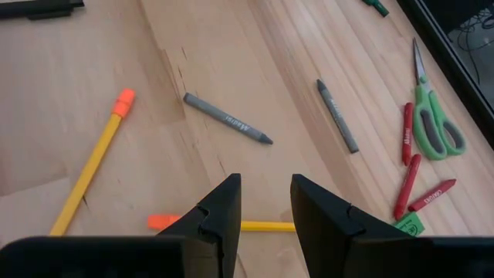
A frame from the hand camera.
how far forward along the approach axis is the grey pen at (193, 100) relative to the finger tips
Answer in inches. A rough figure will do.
5 in
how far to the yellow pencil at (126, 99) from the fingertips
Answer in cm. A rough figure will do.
15 cm
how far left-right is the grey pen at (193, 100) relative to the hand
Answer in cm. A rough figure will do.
6 cm to the left
